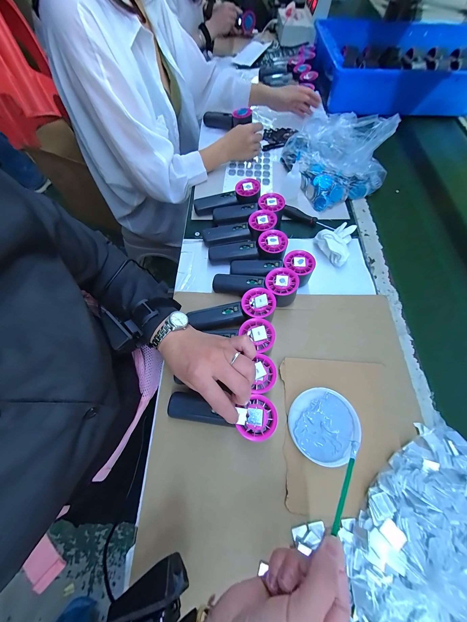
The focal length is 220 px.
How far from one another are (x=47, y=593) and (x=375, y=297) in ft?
4.536

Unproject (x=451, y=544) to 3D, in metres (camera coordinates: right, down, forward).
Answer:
(0.254, 0.272, 0.255)

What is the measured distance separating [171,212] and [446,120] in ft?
3.126

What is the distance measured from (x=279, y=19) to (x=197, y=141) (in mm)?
837

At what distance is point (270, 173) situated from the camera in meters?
0.587

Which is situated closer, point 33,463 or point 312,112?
point 33,463

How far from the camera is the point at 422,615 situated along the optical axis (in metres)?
0.225

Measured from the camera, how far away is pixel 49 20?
0.367m

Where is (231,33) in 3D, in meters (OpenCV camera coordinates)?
(-0.010, -1.316, 1.040)

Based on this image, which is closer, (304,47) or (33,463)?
(33,463)

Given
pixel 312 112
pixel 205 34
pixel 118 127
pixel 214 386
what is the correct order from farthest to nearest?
pixel 205 34, pixel 312 112, pixel 118 127, pixel 214 386

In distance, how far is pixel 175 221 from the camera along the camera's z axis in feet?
2.302

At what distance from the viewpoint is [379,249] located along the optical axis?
0.486m

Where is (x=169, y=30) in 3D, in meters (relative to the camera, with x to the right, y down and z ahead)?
(-0.161, -0.703, 0.550)

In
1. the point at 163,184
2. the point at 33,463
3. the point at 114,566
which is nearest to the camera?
the point at 33,463

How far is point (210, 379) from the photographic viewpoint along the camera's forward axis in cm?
25.8

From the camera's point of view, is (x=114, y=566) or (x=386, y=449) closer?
(x=386, y=449)

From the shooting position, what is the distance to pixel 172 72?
0.574 meters

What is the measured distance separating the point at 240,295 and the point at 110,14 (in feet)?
1.786

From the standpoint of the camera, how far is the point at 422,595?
23.0 centimetres

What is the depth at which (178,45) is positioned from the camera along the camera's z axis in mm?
577

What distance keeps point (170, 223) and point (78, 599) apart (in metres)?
1.313

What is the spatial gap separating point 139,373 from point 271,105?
843 mm
